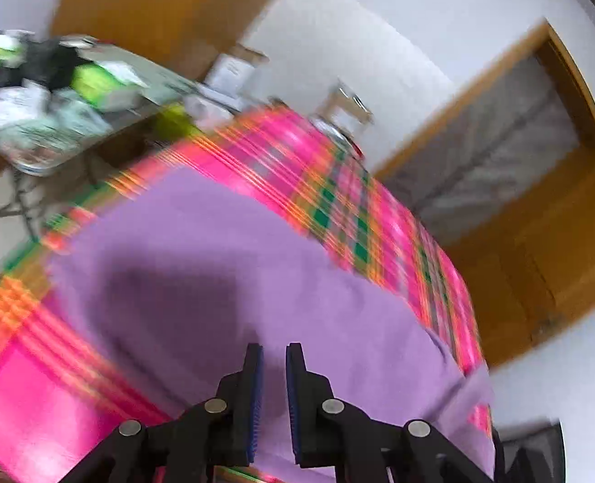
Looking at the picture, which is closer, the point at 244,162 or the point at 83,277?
the point at 83,277

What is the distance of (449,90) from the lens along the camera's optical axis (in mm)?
1056

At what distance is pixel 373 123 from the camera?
1254mm

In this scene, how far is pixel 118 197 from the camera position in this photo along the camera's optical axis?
0.636 feet

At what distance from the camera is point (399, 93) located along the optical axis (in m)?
1.141

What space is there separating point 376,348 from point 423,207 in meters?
1.700

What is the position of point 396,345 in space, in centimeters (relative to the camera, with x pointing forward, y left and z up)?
(24.8, -9.9, -9.8)

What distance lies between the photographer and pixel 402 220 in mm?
631

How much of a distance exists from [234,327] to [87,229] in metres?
0.111

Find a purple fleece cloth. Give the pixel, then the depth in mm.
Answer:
[234, 255], 191 mm

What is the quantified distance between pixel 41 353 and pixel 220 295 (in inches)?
4.82

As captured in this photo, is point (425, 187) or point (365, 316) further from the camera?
point (425, 187)

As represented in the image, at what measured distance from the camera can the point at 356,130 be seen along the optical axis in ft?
3.854

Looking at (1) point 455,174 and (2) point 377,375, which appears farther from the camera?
(1) point 455,174

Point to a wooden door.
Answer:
(575, 241)

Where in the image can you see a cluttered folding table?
(52, 96)

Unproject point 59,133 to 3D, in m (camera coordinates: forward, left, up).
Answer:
(0.314, 0.385, 0.200)

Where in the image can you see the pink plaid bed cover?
[370,196]

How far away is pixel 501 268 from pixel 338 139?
108.7cm

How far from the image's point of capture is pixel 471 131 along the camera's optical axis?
4.436ft

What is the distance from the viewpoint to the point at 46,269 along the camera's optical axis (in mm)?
124
